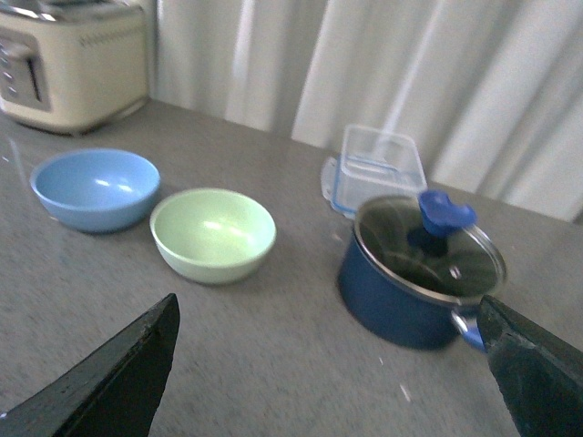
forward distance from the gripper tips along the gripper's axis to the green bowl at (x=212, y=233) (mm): 312
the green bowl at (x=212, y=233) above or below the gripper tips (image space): above
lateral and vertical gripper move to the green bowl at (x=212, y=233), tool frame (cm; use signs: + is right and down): [-10.8, 17.0]
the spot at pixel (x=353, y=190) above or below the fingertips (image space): above
